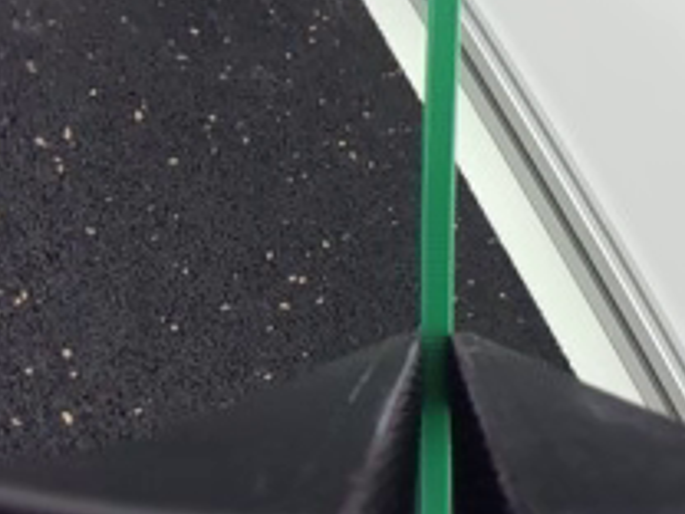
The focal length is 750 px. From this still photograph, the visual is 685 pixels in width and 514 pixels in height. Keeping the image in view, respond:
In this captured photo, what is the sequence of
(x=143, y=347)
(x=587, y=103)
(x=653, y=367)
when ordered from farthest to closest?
(x=587, y=103), (x=653, y=367), (x=143, y=347)

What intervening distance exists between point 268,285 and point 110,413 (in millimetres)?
127

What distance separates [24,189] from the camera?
0.38 m

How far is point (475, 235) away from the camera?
557mm

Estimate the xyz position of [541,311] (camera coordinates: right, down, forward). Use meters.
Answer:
(0.150, 0.043, 0.556)

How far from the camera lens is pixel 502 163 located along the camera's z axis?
64.0 cm

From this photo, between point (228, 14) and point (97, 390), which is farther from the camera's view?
point (228, 14)

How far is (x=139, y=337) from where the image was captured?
14.86 inches

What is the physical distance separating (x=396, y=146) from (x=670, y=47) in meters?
0.24

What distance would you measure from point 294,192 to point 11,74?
0.19 metres

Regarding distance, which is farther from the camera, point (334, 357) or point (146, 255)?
point (334, 357)

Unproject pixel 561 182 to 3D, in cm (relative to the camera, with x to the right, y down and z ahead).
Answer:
(18.6, -6.2, 61.7)

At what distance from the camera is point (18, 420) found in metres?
0.32

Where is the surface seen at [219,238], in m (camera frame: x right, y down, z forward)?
(-0.072, -0.010, 0.433)

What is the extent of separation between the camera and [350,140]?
0.53 metres

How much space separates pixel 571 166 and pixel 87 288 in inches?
17.14

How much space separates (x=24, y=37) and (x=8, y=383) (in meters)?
0.21

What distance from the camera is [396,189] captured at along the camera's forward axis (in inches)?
20.99

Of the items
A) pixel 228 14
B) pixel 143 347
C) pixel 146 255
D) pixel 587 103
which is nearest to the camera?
pixel 143 347

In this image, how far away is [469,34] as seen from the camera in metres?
0.65

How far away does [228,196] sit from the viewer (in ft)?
1.48

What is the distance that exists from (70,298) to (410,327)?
217 millimetres

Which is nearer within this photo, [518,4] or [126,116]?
[126,116]
